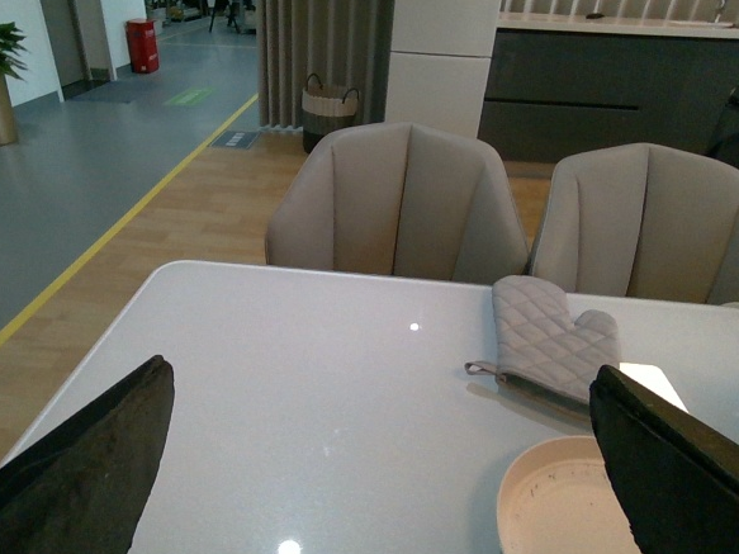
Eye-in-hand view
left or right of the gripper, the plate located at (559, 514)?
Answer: right
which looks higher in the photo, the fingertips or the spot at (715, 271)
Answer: the spot at (715, 271)
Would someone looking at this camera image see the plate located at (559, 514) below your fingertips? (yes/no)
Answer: yes
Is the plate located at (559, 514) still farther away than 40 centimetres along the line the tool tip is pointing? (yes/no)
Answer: no
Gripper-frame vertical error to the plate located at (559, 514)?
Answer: down 34.0 centimetres
